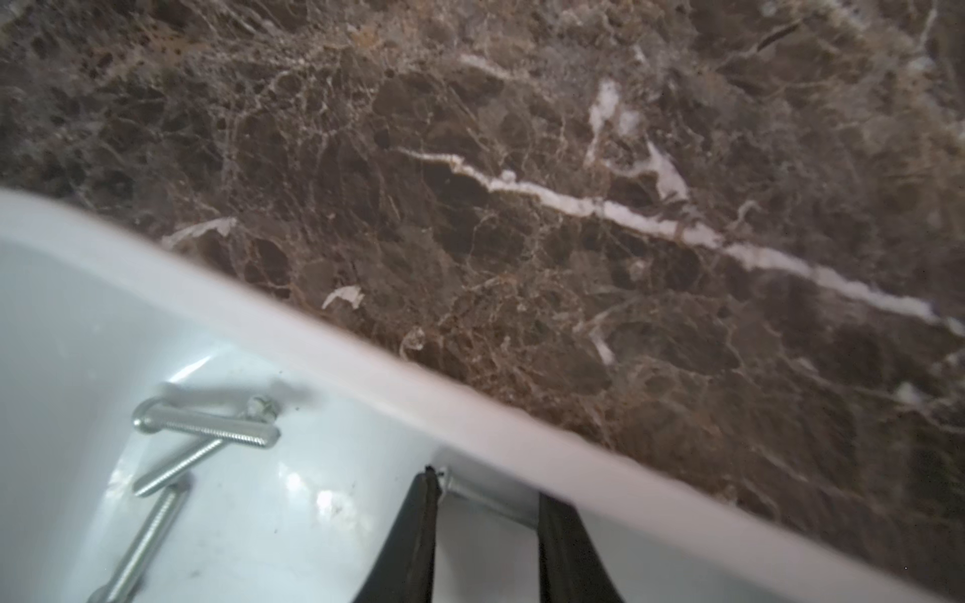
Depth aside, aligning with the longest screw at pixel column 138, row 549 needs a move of 96 mm left and 12 mm down.
